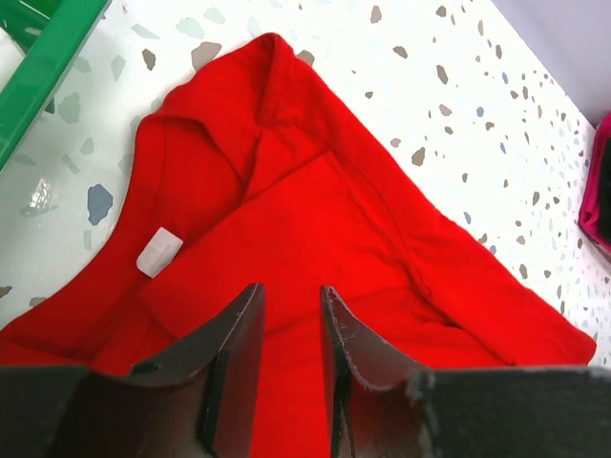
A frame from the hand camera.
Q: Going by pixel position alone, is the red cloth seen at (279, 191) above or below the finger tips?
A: above
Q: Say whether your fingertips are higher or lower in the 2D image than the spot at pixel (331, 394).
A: higher
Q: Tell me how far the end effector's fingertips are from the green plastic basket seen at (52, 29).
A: 13.5 cm
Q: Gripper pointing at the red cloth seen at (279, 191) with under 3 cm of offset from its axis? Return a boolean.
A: false
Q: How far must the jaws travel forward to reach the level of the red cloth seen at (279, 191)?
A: 10.5 cm
